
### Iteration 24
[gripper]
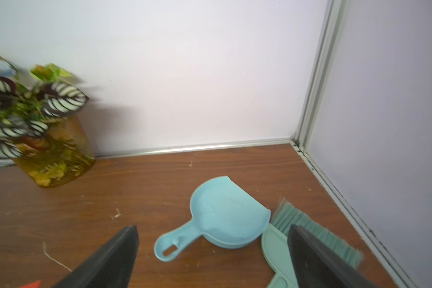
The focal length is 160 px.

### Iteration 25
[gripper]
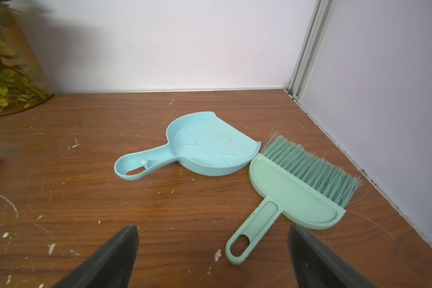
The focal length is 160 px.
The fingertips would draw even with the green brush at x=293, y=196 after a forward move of nine centimetres.
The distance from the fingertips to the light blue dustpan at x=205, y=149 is seventeen centimetres.
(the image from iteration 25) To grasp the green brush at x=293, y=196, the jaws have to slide right.
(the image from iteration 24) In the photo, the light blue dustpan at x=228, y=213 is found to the right of the gripper.
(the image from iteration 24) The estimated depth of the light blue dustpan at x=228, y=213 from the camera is thirty-two centimetres.
